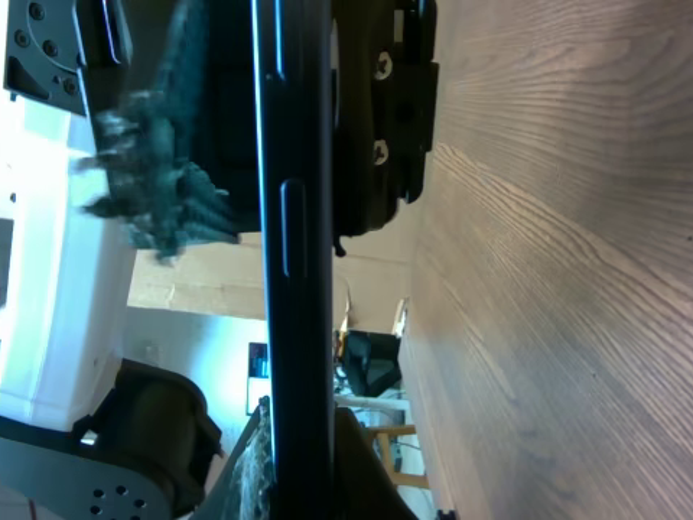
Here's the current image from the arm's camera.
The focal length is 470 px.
Along the camera's viewing axis, the point at (503, 457) is 42.9 cm out.
Depth comparison of the point at (305, 344) and the point at (71, 275): the farther is the point at (71, 275).
The segment joining the point at (71, 275) and the point at (683, 408) has a length of 31.3 cm.
Seen from the camera, the point at (45, 246) lies at a depth of 22.4 cm.
The point at (546, 51) has a depth from the camera of 41.3 cm.
From the point at (45, 246) to the point at (503, 457) it is 40.1 cm.
The actual distance between the point at (305, 344) and the point at (506, 31) is close to 53.6 cm.
The distance between the camera and the point at (683, 408) comes out to 23.9 cm.
